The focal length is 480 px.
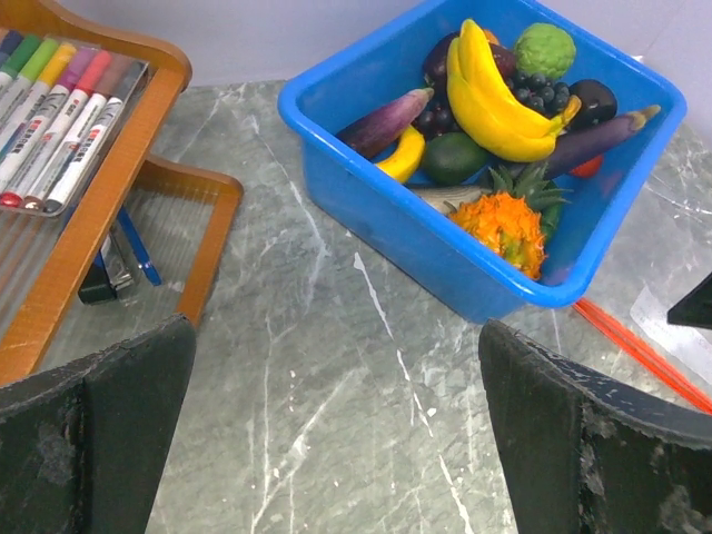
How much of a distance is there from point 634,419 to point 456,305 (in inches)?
15.96

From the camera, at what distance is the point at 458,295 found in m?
0.456

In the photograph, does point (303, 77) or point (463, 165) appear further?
point (463, 165)

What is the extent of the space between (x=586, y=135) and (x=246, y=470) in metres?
0.507

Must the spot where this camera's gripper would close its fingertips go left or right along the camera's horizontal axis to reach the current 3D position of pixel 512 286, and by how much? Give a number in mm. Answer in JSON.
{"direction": "right", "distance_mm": 126}

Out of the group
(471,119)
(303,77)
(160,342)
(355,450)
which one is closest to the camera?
(160,342)

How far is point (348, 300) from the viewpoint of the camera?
18.59 inches

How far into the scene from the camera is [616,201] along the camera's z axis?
0.434 metres

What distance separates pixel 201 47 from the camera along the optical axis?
554mm

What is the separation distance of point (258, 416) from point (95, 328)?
160mm

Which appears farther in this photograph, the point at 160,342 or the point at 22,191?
the point at 22,191

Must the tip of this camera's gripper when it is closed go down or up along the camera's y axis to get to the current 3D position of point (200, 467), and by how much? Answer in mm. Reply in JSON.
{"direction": "down", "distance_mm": 138}

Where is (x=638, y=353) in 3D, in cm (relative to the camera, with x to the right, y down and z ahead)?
(29.7, 9.1, 50.3)

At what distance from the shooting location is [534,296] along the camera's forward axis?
14.27 inches

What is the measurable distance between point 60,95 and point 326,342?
28.2 cm

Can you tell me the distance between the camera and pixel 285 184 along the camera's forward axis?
0.534 metres

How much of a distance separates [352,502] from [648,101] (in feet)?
1.815

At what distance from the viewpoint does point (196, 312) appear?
413mm

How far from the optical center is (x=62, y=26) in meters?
0.341

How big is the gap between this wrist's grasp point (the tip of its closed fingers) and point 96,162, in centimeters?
23.9

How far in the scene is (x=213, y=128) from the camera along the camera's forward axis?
556 mm

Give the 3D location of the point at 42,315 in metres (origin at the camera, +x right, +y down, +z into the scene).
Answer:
(-0.166, 0.026, 0.252)

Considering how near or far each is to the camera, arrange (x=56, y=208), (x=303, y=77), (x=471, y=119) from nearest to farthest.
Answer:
(x=56, y=208), (x=303, y=77), (x=471, y=119)

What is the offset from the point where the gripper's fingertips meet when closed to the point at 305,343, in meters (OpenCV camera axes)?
(-0.040, 0.052, 0.292)

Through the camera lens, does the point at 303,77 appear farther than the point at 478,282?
Yes

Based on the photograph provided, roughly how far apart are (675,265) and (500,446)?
0.580m

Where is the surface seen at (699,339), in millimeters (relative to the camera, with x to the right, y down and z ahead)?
(382, 81, 531)
